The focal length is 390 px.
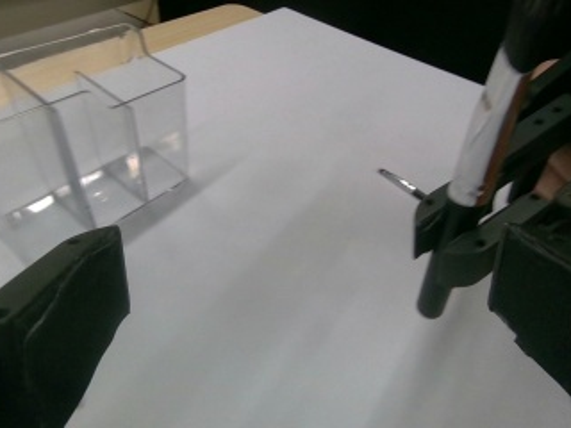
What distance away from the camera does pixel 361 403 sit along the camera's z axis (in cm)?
20.4

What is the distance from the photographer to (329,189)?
1.035ft

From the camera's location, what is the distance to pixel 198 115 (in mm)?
362

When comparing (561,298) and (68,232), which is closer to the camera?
(561,298)

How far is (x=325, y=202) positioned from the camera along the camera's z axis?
30.4cm

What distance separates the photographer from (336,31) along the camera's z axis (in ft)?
1.774

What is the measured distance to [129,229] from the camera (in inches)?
10.26

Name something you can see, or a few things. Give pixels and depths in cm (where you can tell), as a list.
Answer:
- brush (477, 161): 11.5 cm
- clear organiser (70, 134)

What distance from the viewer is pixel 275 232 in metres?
0.276

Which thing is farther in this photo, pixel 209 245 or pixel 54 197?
pixel 209 245

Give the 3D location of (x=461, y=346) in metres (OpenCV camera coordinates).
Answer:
(0.105, 0.080, 0.235)

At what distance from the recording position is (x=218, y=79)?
1.350 feet

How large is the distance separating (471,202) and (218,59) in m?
0.386

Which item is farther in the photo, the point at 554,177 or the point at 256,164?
the point at 256,164

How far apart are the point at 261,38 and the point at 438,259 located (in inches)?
17.31

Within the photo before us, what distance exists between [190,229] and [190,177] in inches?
2.12

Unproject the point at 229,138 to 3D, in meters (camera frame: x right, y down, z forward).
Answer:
(-0.051, -0.068, 0.345)

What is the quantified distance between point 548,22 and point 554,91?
0.103 meters
